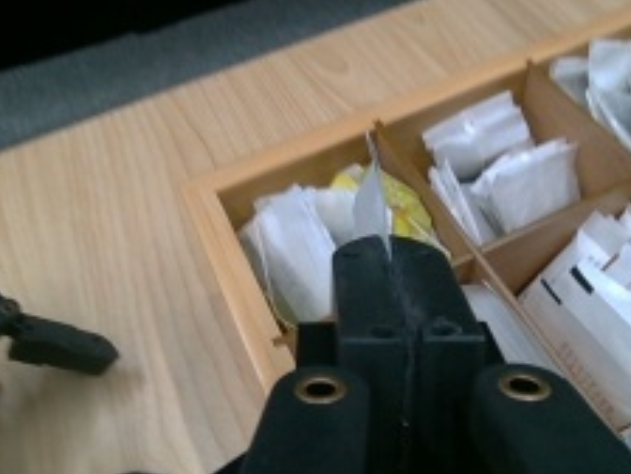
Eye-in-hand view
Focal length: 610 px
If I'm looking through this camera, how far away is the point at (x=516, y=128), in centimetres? From the viewpoint of this photo, the point at (x=516, y=128) is 24.6 centimetres away.
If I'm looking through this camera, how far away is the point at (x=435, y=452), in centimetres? From the viewpoint of this photo, the point at (x=435, y=452) is 8.2 centimetres away.
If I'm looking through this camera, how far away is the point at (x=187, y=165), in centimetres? From the viewpoint of this photo, the point at (x=187, y=165) is 34.4 centimetres away.
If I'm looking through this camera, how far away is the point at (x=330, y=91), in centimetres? From the viewpoint of this photo, the point at (x=330, y=91) is 36.5 centimetres away.
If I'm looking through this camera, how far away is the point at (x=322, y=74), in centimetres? From the viewpoint of this photo, the point at (x=322, y=74) is 37.5 centimetres away.
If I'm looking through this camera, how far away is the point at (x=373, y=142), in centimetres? From the viewpoint of this photo, the point at (x=373, y=142) is 23.9 centimetres away.
